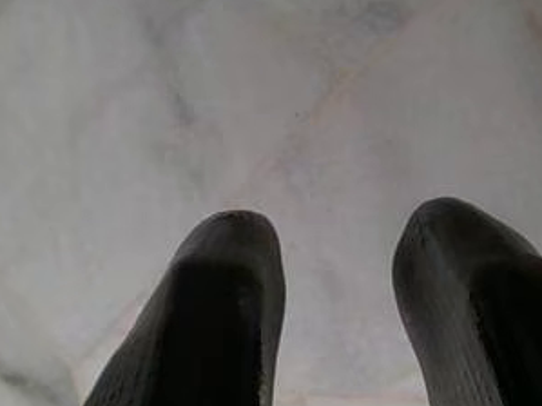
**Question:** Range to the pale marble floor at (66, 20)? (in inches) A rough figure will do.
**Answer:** Roughly 29in from the viewpoint.

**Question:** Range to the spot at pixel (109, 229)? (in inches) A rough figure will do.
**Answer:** Roughly 28in from the viewpoint.

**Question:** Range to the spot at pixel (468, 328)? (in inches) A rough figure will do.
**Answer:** Roughly 3in from the viewpoint.

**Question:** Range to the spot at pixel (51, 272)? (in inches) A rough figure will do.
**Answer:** Roughly 29in from the viewpoint.

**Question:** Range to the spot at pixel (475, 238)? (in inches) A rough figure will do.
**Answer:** Roughly 3in from the viewpoint.

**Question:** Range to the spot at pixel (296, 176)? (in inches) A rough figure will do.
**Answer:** Roughly 27in from the viewpoint.

